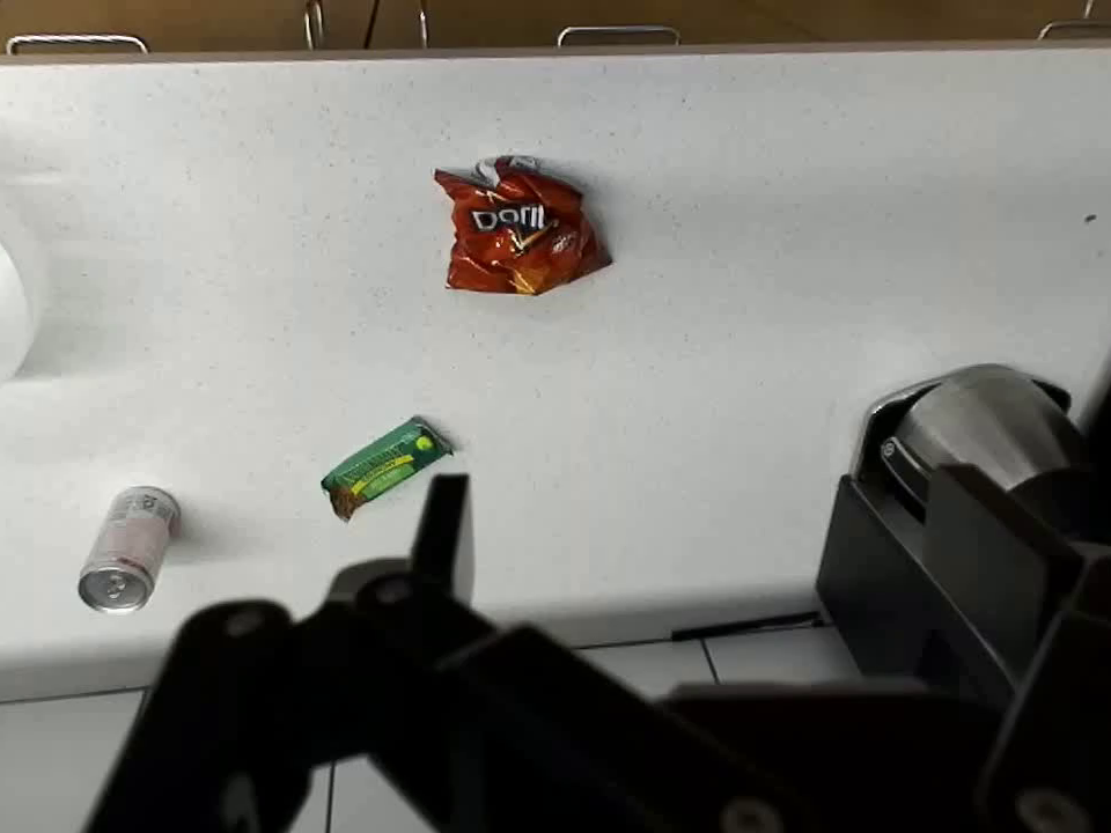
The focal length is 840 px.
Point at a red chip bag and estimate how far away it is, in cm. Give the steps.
Pixel: (524, 233)
Edge pixels: (516, 155), (531, 295)
Size in pixels = sqrt((531 - 516)^2 + (295 - 155)^2) = 141 px
Actual size: about 10.5 cm
Distance from the camera = focal length * actual size / size in pixels = 840 * 10.5 / 141 = 62.6 cm
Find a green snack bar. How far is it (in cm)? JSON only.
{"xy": [388, 466], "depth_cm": 75.6}
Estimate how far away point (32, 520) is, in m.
0.762
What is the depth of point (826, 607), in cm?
91.9
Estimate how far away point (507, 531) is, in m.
0.843
